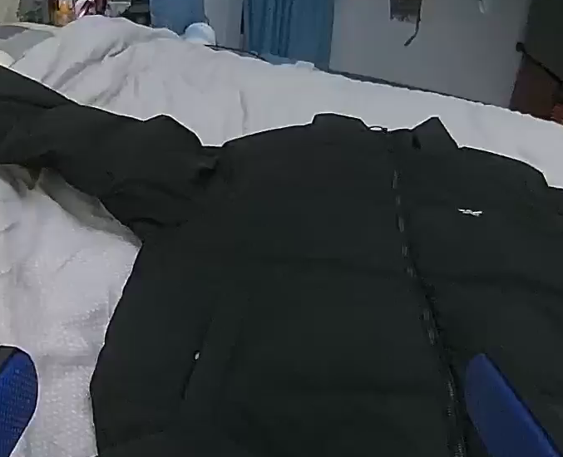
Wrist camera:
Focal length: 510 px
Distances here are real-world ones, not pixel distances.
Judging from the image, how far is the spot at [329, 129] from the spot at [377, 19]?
about 1847 mm

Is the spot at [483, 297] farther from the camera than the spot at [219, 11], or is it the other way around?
the spot at [219, 11]

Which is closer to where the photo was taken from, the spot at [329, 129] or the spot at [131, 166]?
the spot at [131, 166]

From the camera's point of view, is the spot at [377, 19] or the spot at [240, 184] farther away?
the spot at [377, 19]

